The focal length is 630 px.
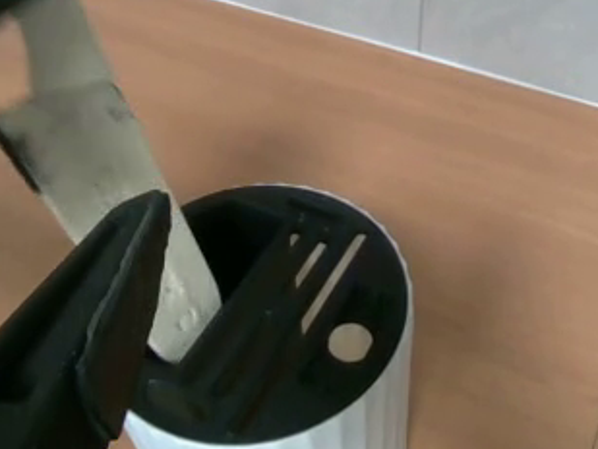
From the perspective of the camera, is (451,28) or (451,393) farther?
(451,28)

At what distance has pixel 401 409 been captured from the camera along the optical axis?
33.7cm

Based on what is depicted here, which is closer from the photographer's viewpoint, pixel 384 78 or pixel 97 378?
pixel 97 378

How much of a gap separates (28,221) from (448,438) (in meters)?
0.46

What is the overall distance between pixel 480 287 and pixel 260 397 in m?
0.31

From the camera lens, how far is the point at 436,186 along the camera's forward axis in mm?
610

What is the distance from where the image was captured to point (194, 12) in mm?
884

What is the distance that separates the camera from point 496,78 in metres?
0.72

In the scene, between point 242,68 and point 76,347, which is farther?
point 242,68

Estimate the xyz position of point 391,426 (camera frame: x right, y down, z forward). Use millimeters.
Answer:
(49, 107, 326)

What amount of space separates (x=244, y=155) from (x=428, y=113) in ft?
0.68

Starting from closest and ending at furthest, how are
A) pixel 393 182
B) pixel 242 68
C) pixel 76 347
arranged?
pixel 76 347 < pixel 393 182 < pixel 242 68

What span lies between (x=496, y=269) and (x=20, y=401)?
0.49 m

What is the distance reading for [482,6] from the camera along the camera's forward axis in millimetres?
662

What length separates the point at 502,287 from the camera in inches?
20.42

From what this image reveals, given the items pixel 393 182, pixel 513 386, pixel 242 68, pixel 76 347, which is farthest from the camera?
pixel 242 68

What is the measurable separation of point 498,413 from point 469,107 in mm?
369

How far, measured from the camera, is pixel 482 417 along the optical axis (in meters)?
0.44

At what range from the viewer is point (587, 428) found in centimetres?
42.6

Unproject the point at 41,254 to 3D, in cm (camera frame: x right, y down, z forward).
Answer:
(-23.9, 2.8, 61.3)

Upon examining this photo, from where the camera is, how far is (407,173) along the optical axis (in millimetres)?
629

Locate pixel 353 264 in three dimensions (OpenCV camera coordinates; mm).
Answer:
(28, 20, 315)

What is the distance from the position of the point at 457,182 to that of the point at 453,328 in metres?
0.17
